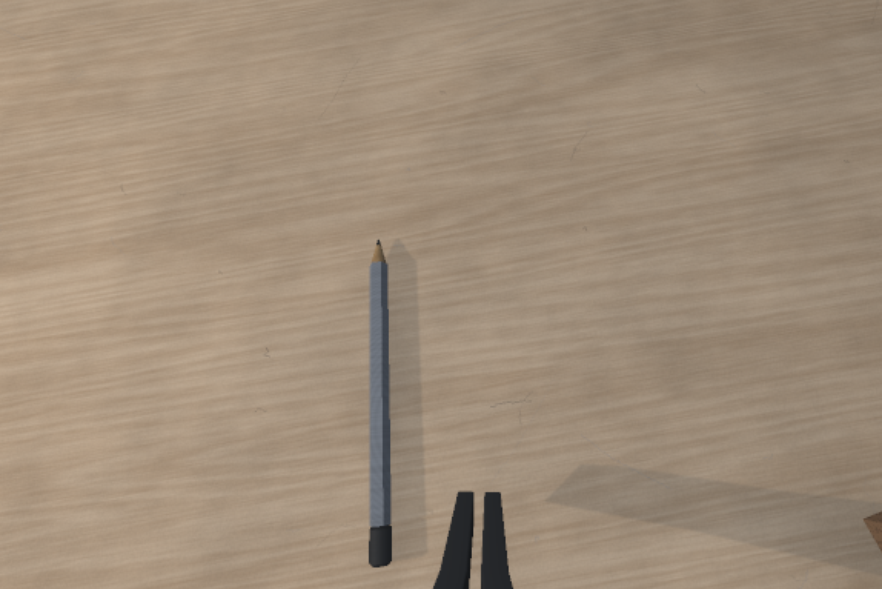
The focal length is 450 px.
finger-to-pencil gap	1.9in
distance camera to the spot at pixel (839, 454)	6.3in
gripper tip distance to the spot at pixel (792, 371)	5.1in
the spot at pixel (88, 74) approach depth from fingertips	5.4in
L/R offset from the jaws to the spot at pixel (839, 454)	Right 5.1in
